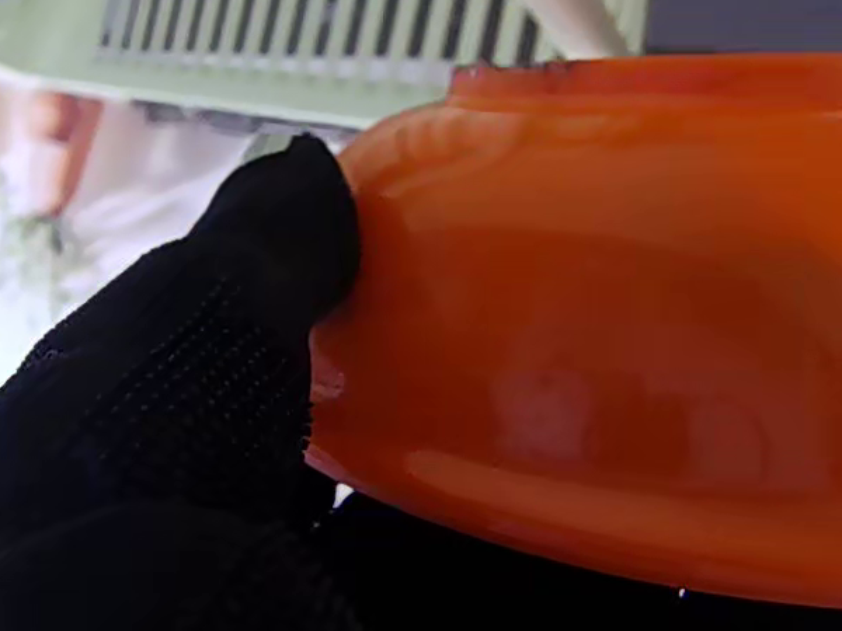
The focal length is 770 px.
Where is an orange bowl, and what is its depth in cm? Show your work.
Location: (751, 351)
Opposite edges: (781, 55), (781, 599)
Apparent span = 599 - 55 = 544 px
Real span ≈ 6.7 cm
Distance = focal length × real span / apparent span = 770 × 6.7 / 544 = 9.5 cm
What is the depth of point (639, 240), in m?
0.096
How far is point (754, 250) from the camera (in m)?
0.092
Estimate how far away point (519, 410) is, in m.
0.098
